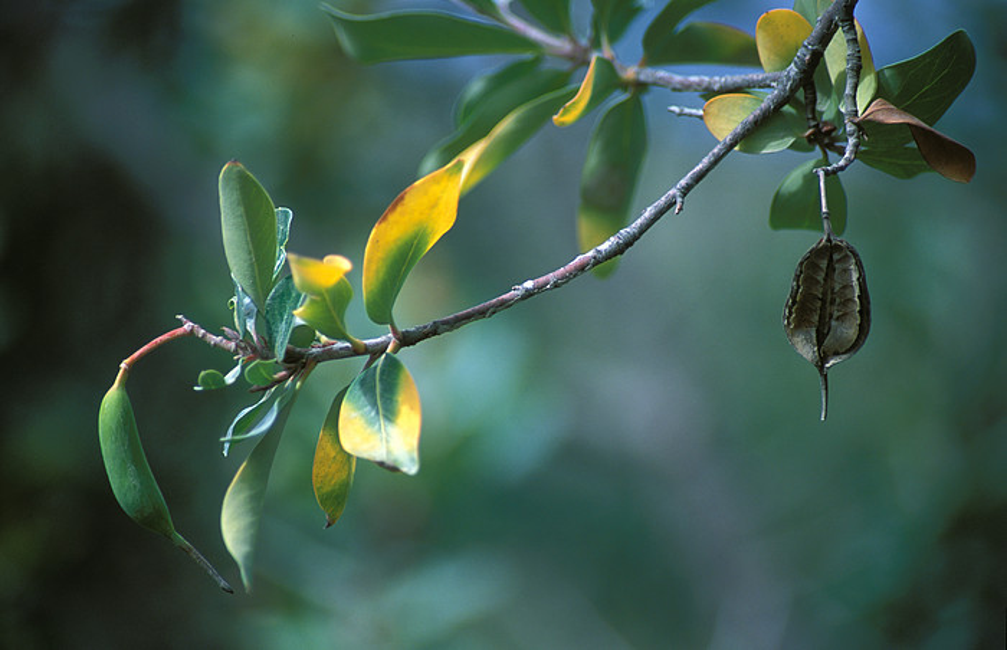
[request] How wide is the dried seed pod located at <827, 307> from the gripper's point of view (mm)?
[reply] 21 mm.
[request] Whats the length of the green leaf located at <252, 492>
In mm, please.
[reply] 51 mm.
[request] Sanity check: how long is the yellowing leaf located at <407, 236> really (mm)?
[reply] 43 mm.
[request] Could you estimate how far the green leaf located at <252, 492> is from the camera (mm)?
[reply] 209 mm.
[request] real length of the dried seed pod located at <827, 307> (mm)?
[reply] 48 mm.
[request] What's the z-distance of the yellowing leaf located at <407, 236> from the camera (mm)?
[reply] 211 mm.
